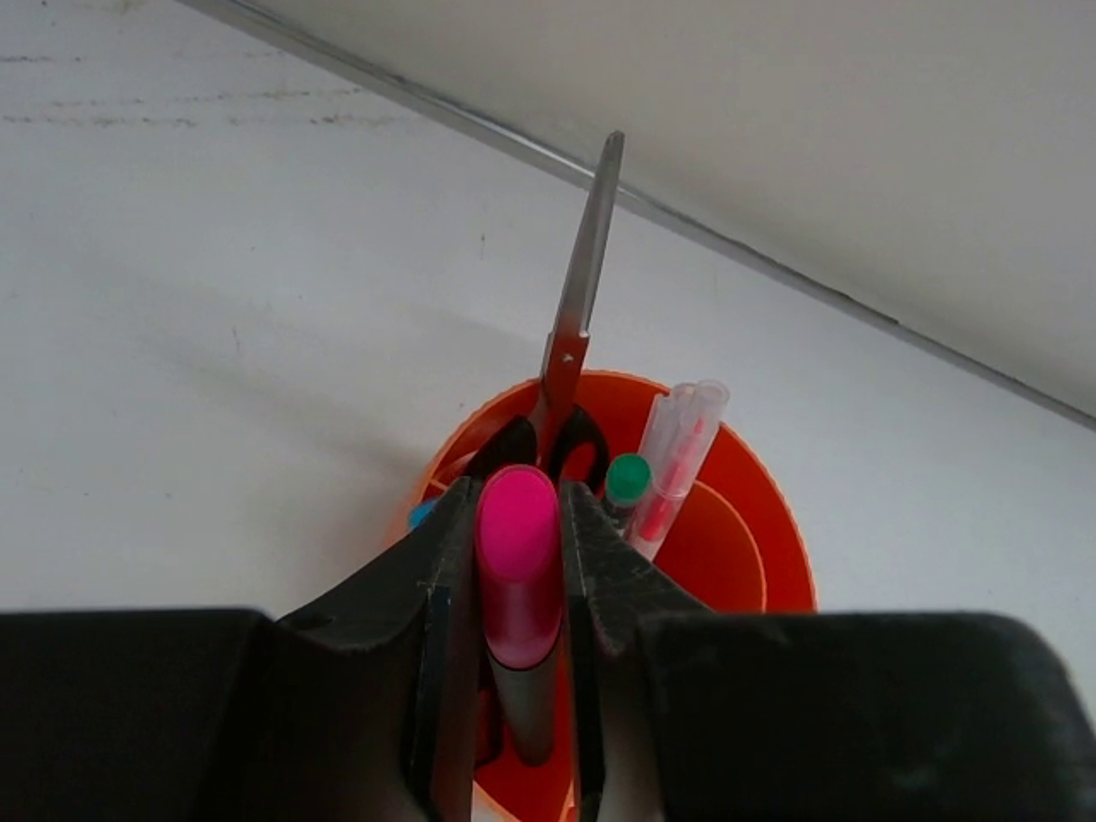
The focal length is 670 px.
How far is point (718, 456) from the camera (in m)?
0.242
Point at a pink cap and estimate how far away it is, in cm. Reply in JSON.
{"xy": [519, 560], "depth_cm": 11.2}
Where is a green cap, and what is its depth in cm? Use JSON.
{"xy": [629, 471], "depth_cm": 17.1}
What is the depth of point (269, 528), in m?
0.259
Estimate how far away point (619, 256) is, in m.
0.384
